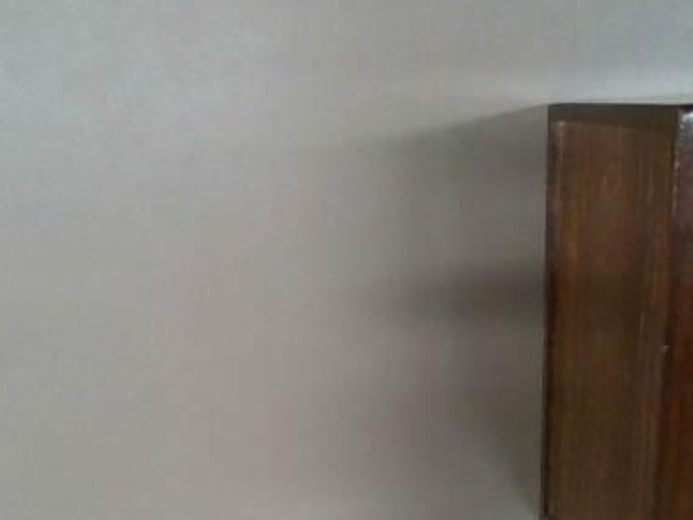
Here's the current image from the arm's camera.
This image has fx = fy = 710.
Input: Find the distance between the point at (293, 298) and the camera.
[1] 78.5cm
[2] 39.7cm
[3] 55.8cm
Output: [3] 55.8cm
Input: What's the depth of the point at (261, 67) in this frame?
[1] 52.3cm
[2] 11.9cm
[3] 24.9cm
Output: [1] 52.3cm
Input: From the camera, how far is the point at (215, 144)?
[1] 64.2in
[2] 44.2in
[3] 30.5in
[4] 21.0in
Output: [4] 21.0in
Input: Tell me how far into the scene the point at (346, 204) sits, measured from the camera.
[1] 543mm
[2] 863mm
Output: [1] 543mm
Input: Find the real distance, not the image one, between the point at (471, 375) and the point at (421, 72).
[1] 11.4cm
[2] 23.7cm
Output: [2] 23.7cm
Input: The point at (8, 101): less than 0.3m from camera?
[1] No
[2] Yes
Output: [1] No
